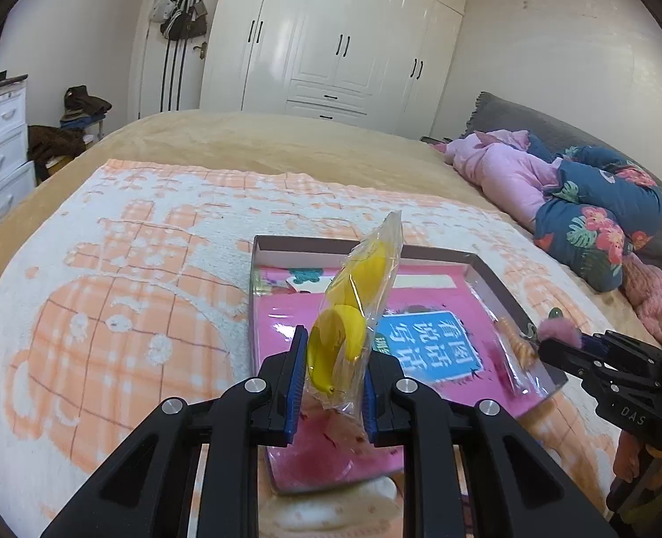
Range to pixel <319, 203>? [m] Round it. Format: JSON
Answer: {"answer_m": 0.43}
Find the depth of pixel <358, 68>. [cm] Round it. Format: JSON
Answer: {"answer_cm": 203}
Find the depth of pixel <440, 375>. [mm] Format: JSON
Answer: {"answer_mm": 220}
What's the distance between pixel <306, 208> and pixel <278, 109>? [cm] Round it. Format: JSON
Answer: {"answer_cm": 223}
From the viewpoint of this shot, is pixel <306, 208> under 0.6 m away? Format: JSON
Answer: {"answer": true}
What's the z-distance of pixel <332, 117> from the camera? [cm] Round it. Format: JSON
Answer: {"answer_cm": 230}
